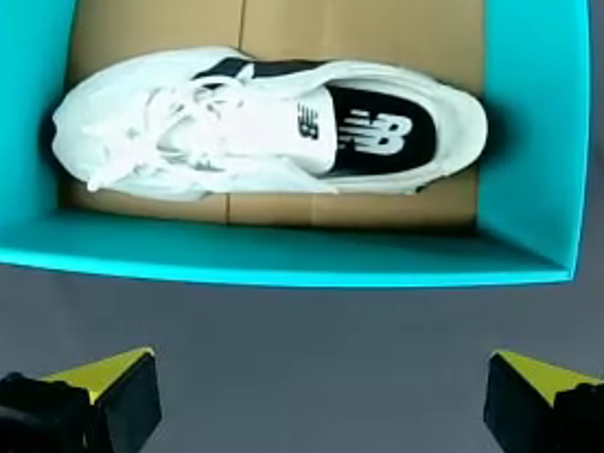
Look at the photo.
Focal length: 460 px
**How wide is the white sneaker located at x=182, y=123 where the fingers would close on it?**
Around 0.079 m

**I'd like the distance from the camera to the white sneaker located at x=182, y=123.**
Around 0.265 m

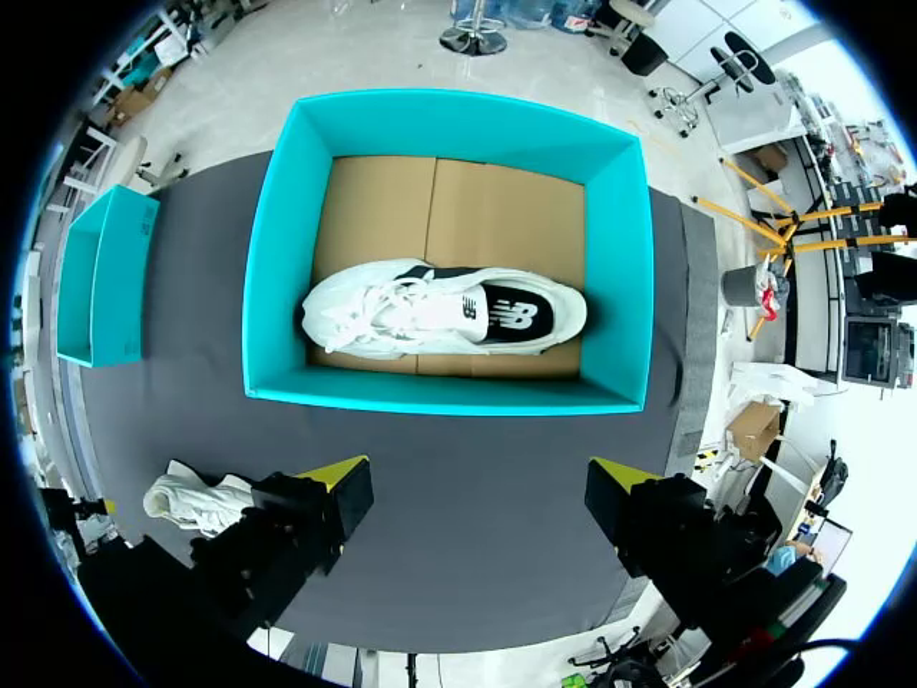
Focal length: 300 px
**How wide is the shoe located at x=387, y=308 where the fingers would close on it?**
Around 0.079 m

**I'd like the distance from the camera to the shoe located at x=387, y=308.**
Around 0.265 m

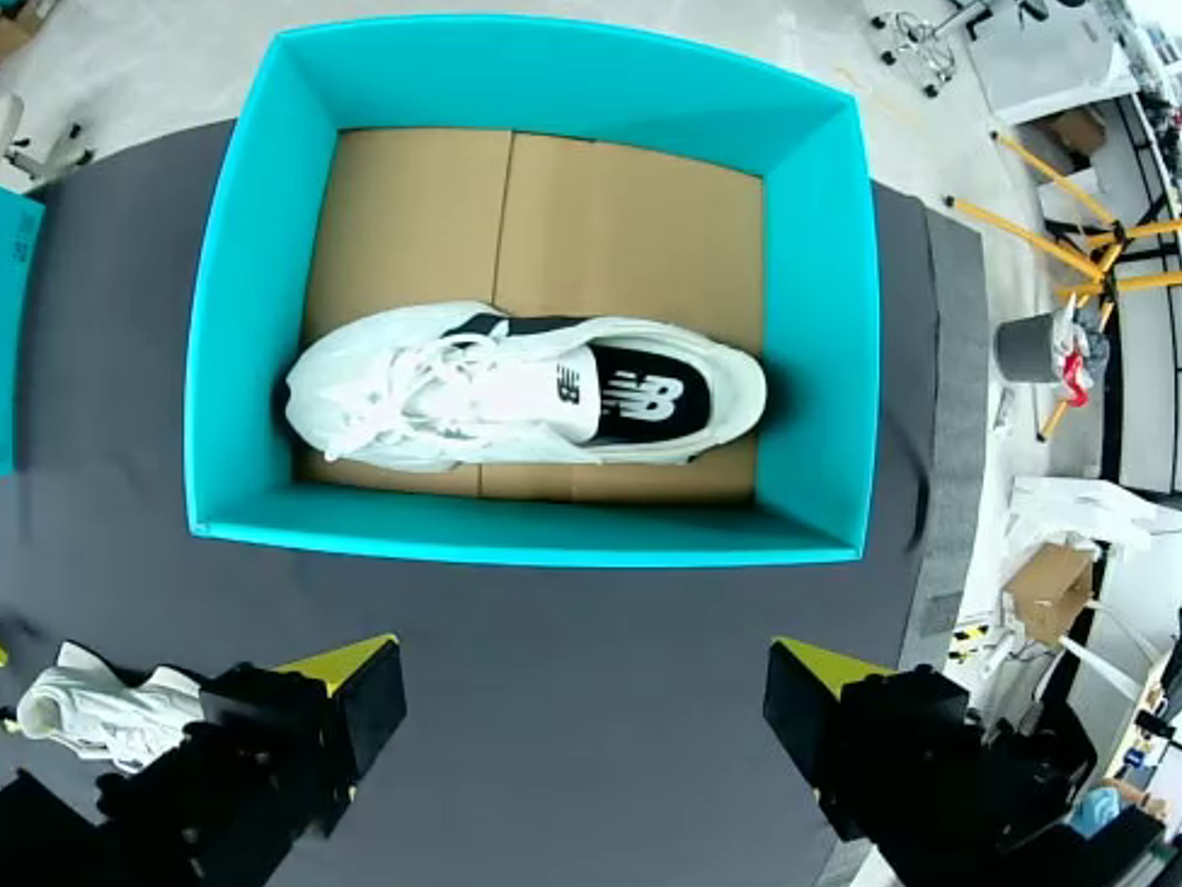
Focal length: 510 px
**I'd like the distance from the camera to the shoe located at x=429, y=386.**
Around 0.266 m

